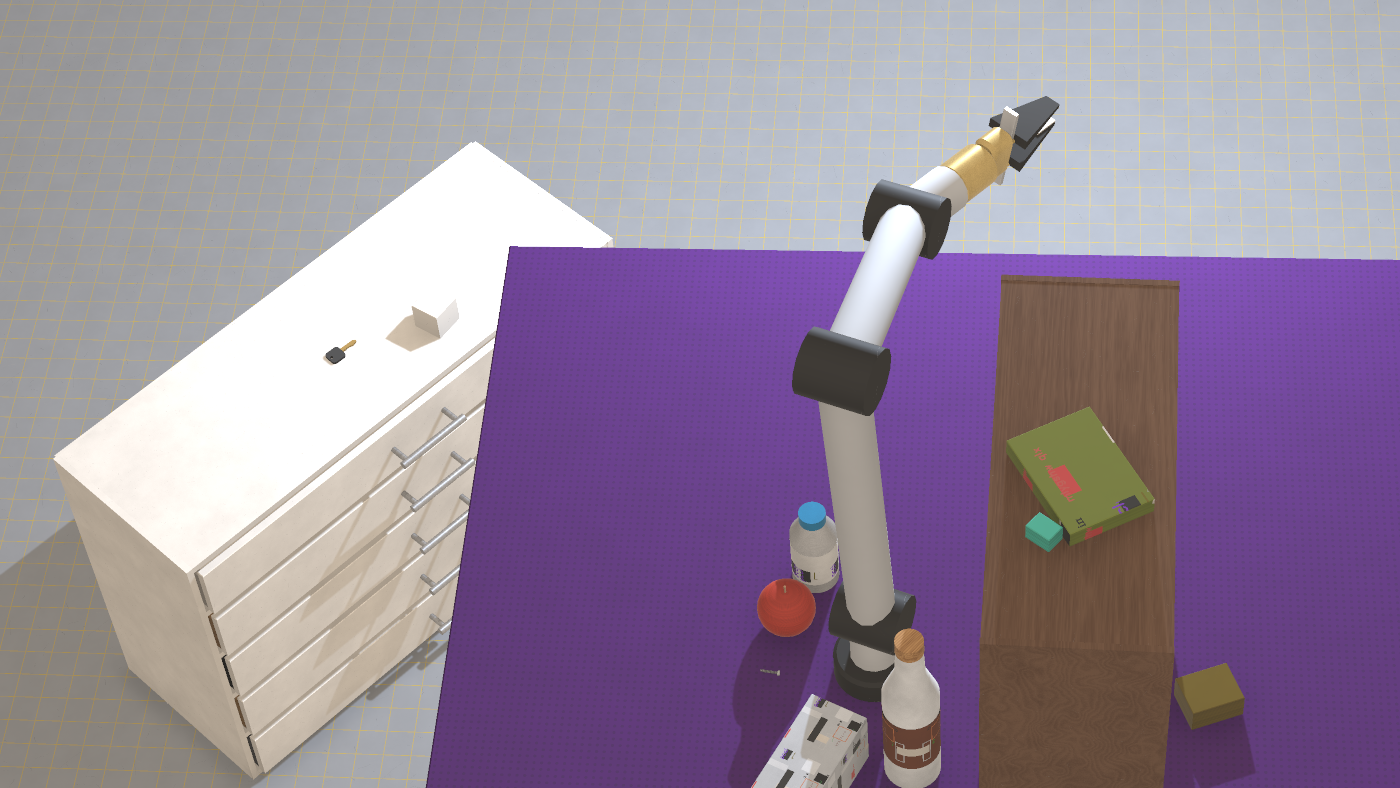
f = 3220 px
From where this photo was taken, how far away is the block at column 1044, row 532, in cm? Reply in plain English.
The block at column 1044, row 532 sits 300 cm from the camera.
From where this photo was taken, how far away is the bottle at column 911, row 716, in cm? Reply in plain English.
The bottle at column 911, row 716 sits 328 cm from the camera.
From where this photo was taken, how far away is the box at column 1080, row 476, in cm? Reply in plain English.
The box at column 1080, row 476 sits 303 cm from the camera.
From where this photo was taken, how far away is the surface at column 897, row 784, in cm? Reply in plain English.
The surface at column 897, row 784 sits 339 cm from the camera.
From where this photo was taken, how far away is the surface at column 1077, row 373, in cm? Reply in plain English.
The surface at column 1077, row 373 sits 314 cm from the camera.
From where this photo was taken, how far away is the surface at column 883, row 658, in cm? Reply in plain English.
The surface at column 883, row 658 sits 343 cm from the camera.
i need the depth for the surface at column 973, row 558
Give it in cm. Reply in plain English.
In this image, the depth of the surface at column 973, row 558 is roughly 357 cm.
